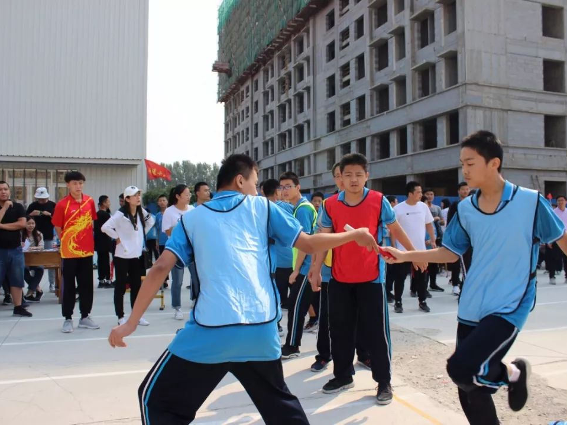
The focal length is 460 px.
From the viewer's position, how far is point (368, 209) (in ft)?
13.7

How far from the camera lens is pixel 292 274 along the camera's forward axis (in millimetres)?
5353

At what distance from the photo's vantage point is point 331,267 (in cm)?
427

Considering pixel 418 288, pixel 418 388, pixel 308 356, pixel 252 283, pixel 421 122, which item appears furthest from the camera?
pixel 421 122

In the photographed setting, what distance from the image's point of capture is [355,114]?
3758 cm

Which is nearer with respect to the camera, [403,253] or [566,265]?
[403,253]

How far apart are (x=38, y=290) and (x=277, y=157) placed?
4467cm

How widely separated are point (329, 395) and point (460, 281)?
569cm

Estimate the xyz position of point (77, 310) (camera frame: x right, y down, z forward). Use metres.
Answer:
(-3.67, 1.75, 8.24)

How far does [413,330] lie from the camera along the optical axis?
6.48m

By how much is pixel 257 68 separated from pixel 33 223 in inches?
2085

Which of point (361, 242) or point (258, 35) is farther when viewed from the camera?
point (258, 35)

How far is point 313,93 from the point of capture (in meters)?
44.1

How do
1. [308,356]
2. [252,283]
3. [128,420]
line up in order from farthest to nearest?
1. [308,356]
2. [128,420]
3. [252,283]

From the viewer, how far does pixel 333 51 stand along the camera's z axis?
41.6 meters

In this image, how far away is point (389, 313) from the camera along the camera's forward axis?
7824 millimetres

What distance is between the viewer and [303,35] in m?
46.2

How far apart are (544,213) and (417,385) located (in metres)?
2.27

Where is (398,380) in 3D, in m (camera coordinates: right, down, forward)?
(1.10, 1.61, 4.45)

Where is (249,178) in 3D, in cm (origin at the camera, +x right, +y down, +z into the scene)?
(-20, -20, 275)

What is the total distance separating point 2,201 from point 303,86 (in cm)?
4118

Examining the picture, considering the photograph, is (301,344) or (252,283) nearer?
(252,283)

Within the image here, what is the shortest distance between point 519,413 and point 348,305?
1.57m
